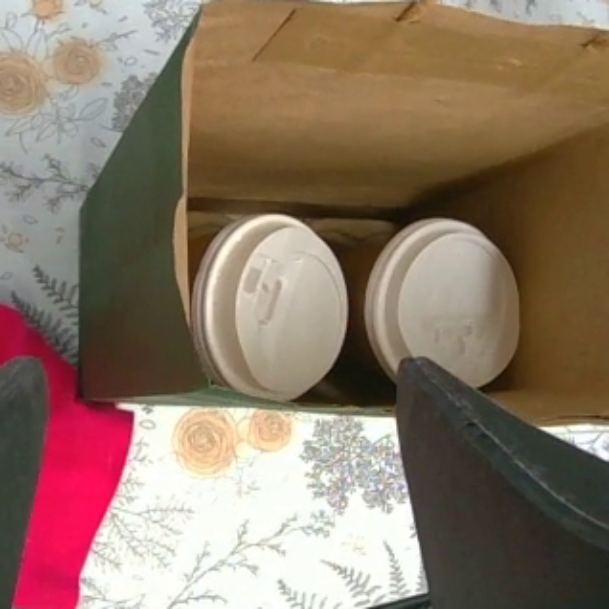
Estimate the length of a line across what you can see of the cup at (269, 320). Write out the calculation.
Actual size: about 8.3 cm
Edges: (269, 215), (269, 399)
Size in pixels = 399 - 215 = 184 px
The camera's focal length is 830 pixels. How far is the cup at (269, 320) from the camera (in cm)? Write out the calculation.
Distance from the camera = focal length * actual size / size in pixels = 830 * 8.3 / 184 = 37.4 cm
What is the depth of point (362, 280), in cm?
42.5
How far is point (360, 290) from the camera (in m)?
0.422
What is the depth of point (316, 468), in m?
0.500
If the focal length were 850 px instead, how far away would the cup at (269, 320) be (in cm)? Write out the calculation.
Distance from the camera = focal length * actual size / size in pixels = 850 * 8.3 / 184 = 38.3 cm
